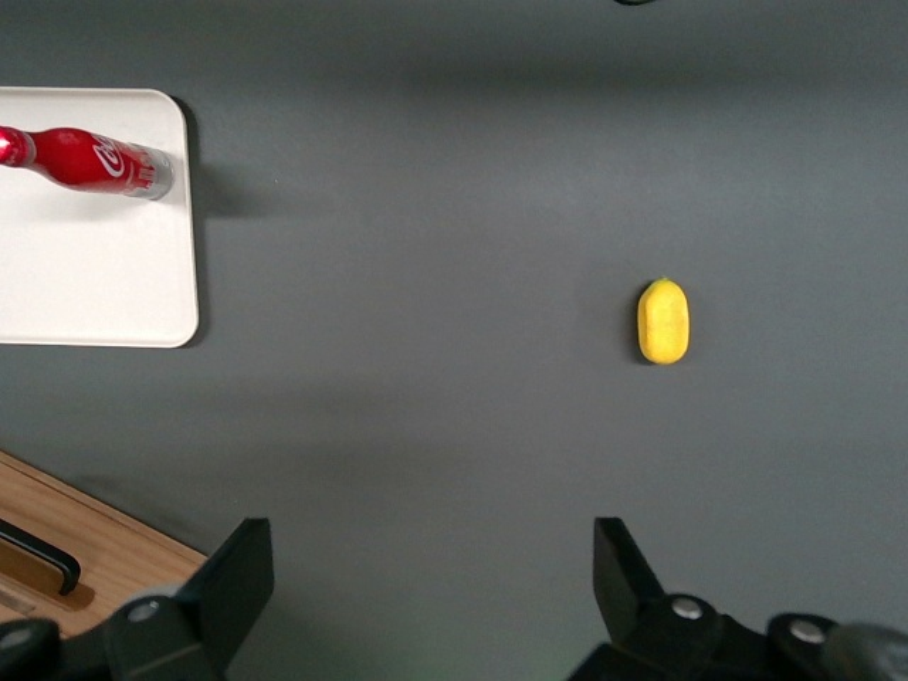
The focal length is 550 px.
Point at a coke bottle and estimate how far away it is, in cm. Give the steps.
Pixel: (80, 159)
Edges: (79, 190), (90, 133)
Apparent span = √((90 − 79)² + (190 − 133)²) = 58 px
Physical span ≈ 5.0 cm
Depth = focal length × physical span ÷ apparent span = 550 × 5.0 ÷ 58 = 47.4 cm
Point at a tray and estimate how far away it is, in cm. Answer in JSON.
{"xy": [95, 266], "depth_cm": 59.0}
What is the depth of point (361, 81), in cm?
55.3
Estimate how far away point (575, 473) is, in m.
0.622
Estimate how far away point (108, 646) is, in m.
0.092
